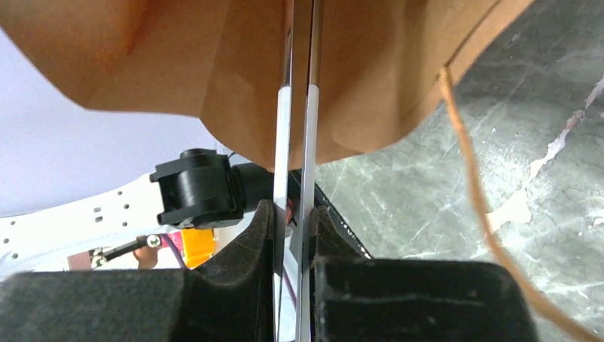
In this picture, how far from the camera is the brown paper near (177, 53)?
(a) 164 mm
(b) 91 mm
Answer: (a) 164 mm
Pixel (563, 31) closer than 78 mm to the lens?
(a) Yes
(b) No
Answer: (b) No
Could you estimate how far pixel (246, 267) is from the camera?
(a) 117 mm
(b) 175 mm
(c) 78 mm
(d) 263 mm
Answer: (c) 78 mm
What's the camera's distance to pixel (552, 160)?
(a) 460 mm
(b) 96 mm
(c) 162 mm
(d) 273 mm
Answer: (c) 162 mm
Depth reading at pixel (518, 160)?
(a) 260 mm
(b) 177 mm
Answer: (b) 177 mm
